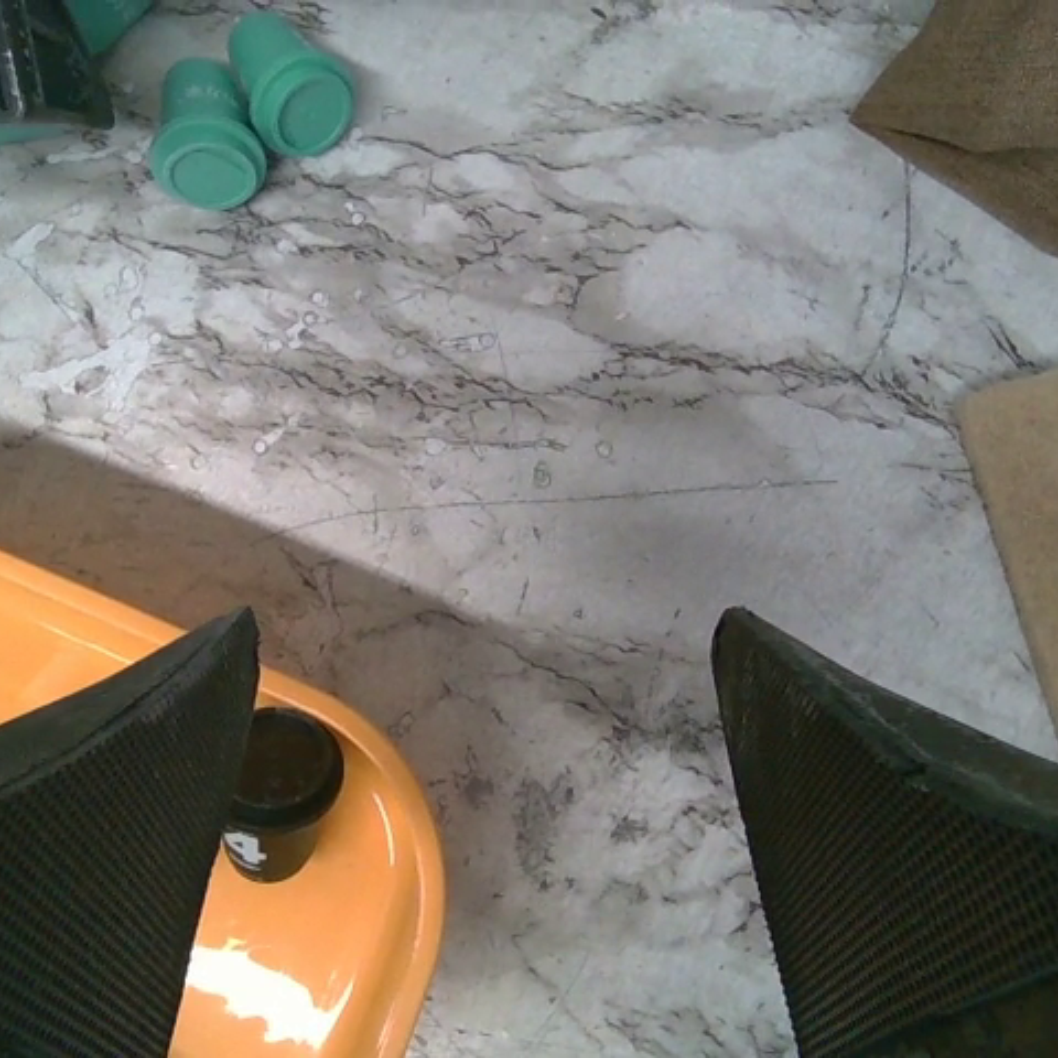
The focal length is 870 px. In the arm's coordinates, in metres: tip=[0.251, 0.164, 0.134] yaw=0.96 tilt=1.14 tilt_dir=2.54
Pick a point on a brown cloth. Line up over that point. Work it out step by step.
Brown cloth: at (1050, 109)
Where the gripper would land: (489, 696)
Error right in the image ≈ 0.151 m
Error up in the image ≈ 0.147 m
Image right, in the arm's axes = (cos(yaw), sin(yaw)) = (cos(0.96), sin(0.96)) = (0.574, 0.819)
Image up, in the arm's axes = (-sin(yaw), cos(yaw)) = (-0.819, 0.574)
Move = error right × image right + error up × image up = 0.151 × (0.574, 0.819) + 0.147 × (-0.819, 0.574) = (-0.034, 0.208) m
Goal = tip + move = (0.251, 0.164) + (-0.034, 0.208) = (0.217, 0.372) m
Length of the move = √((-0.034)² + 0.208²) = 0.211 m
Lined up before the move (within 0.02 m)? 0.211 ≥ 0.02, so no
